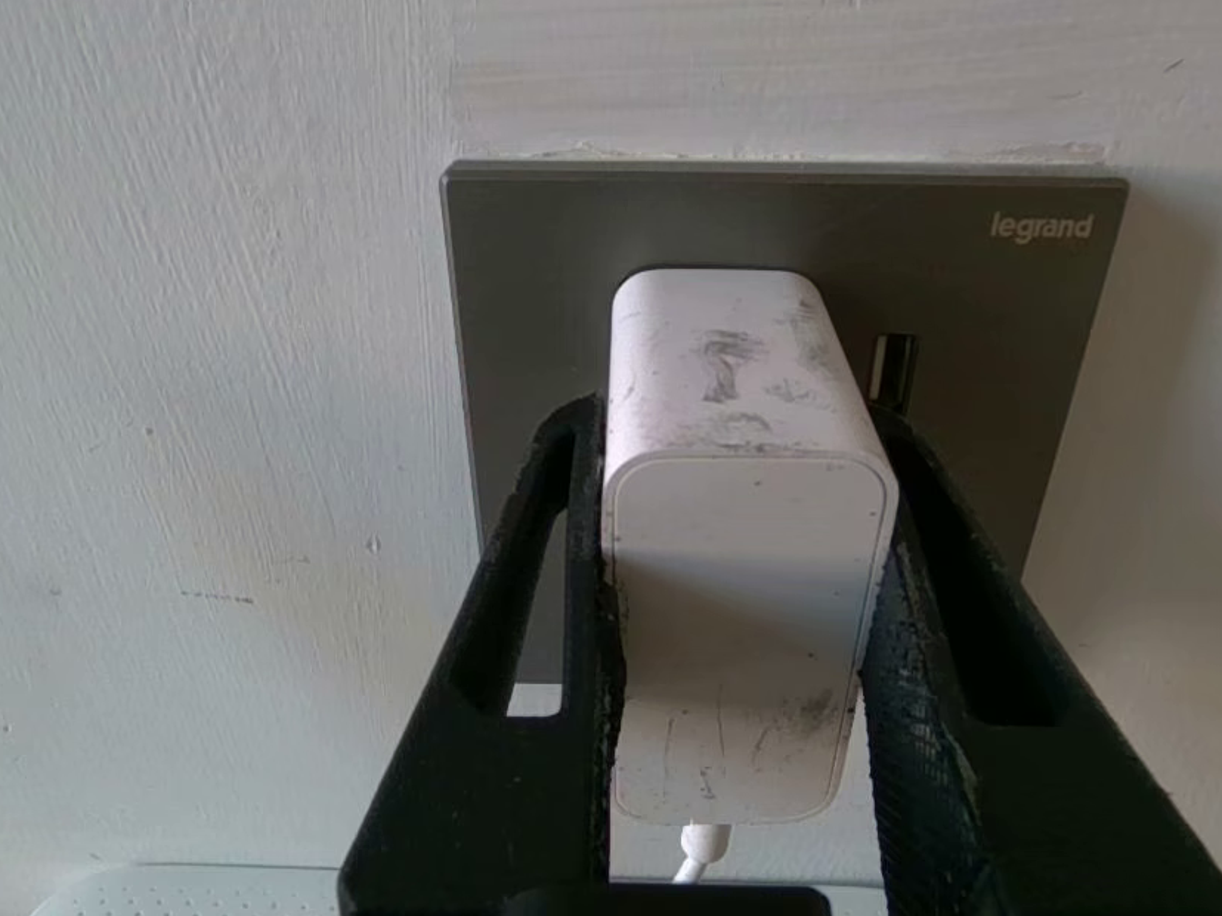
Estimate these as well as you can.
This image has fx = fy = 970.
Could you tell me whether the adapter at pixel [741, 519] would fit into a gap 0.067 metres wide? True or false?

true

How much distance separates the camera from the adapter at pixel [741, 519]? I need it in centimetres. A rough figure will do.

approx. 10 centimetres

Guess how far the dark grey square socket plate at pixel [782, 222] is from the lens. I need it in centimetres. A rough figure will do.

approx. 13 centimetres

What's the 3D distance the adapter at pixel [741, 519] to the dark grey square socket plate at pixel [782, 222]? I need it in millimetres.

approx. 49 millimetres

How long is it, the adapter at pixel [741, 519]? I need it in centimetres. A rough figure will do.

approx. 7 centimetres

